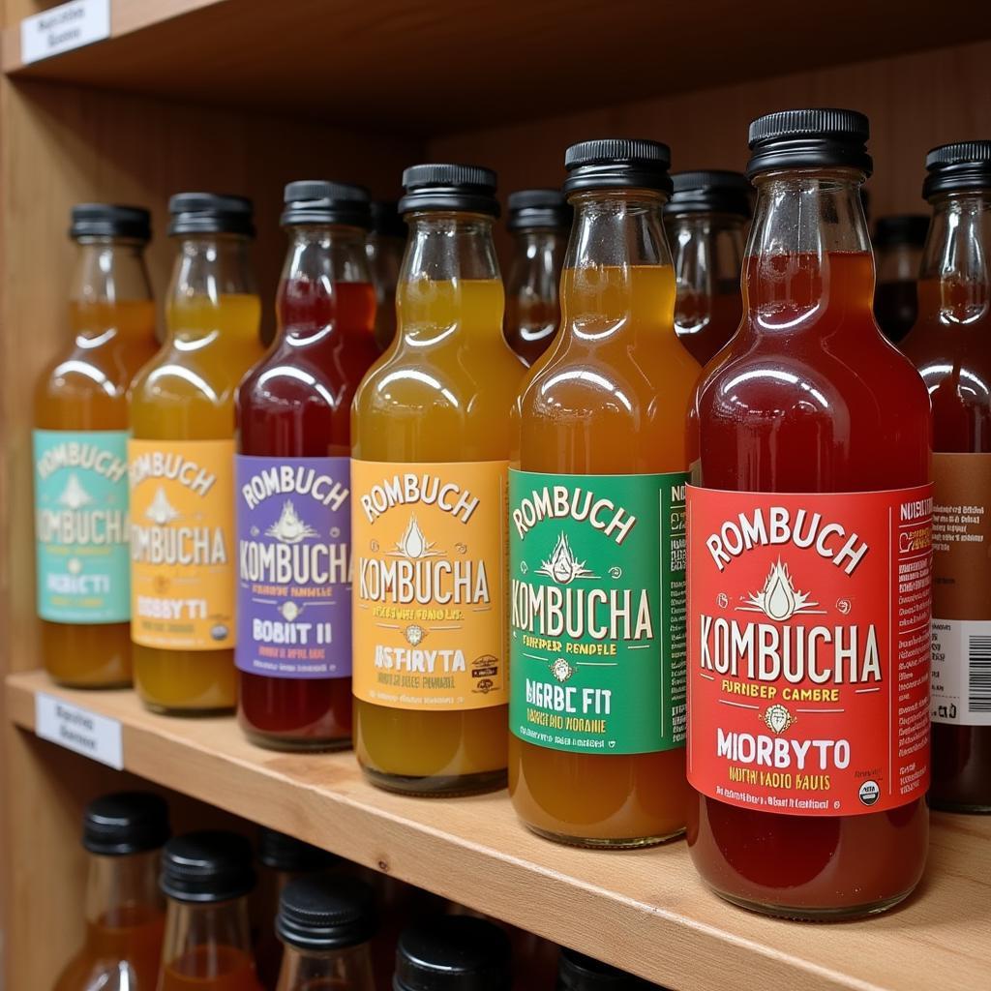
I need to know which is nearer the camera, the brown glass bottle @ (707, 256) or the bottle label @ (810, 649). bottle label
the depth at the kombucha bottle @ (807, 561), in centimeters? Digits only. 52.8
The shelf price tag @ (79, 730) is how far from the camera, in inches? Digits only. 31.2
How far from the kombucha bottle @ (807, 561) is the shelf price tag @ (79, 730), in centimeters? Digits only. 38.4
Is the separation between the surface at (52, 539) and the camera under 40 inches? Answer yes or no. Yes
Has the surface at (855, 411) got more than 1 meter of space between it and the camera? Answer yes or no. No
